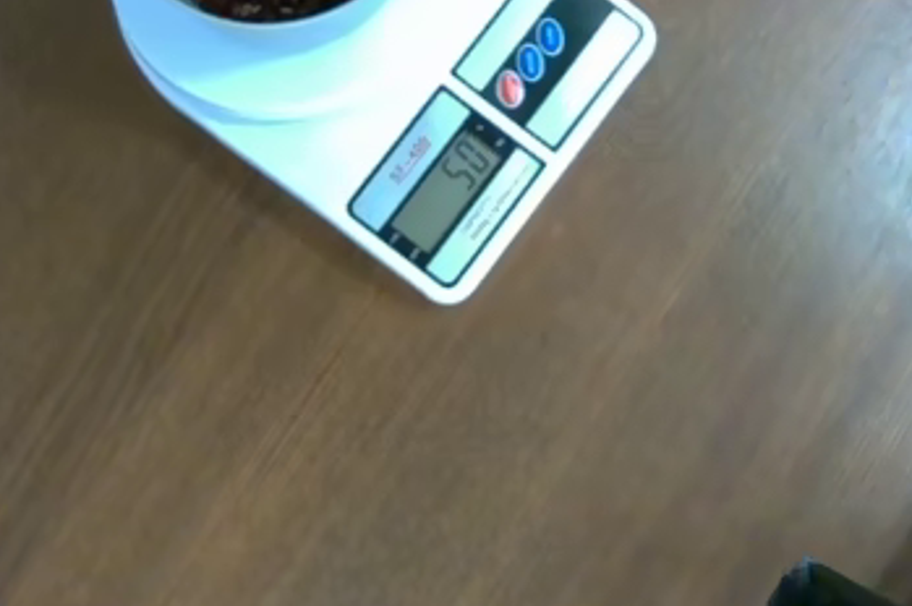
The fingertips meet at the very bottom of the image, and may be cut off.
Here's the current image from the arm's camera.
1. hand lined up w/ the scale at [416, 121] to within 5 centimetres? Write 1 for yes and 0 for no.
1
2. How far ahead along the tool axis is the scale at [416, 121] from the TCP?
11 inches.
